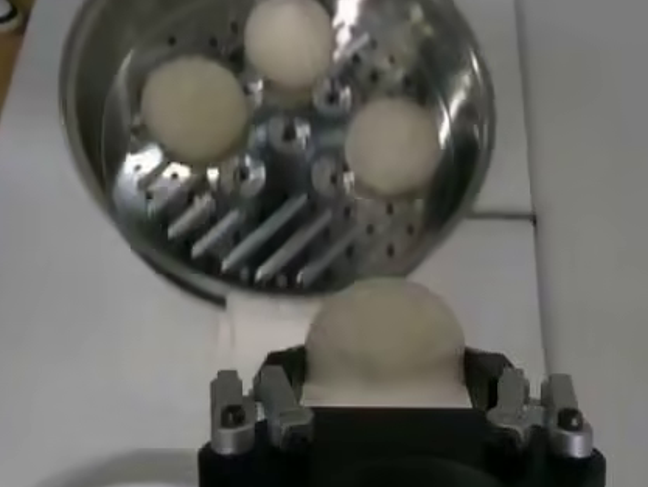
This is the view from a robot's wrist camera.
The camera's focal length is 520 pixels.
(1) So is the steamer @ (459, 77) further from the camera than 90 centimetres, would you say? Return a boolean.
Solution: False
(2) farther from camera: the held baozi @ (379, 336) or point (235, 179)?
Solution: point (235, 179)
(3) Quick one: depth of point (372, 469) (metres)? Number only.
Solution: 0.136
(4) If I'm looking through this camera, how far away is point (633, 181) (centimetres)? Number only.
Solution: 43.3
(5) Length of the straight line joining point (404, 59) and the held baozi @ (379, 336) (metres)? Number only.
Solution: 0.297
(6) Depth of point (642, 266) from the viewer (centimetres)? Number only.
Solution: 41.4
